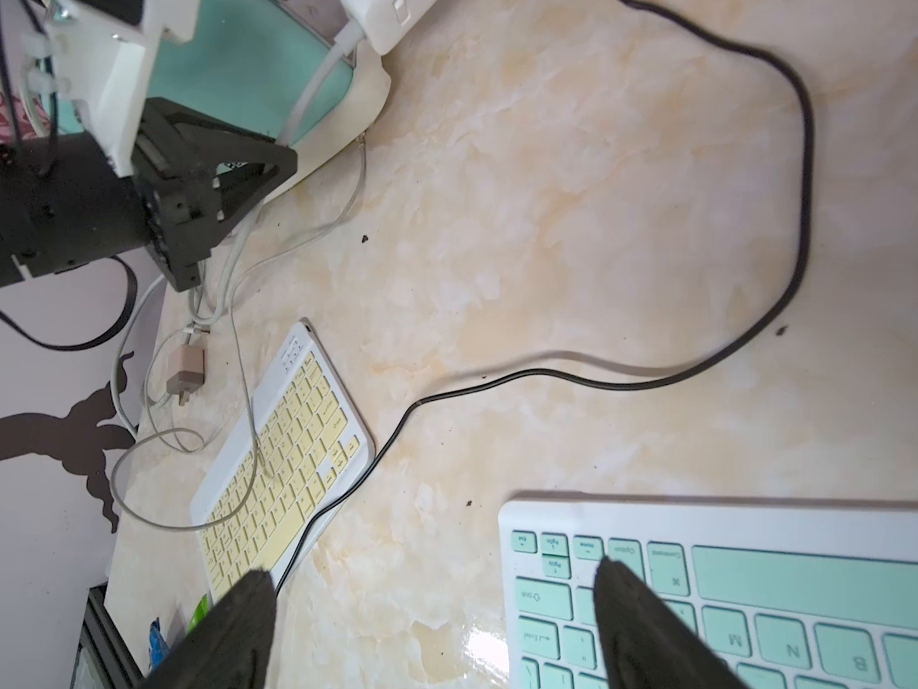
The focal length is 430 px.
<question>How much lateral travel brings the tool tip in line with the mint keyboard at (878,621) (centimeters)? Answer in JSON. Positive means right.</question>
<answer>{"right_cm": 15.2}</answer>
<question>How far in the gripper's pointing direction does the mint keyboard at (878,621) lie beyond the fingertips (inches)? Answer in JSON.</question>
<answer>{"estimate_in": 1.2}</answer>
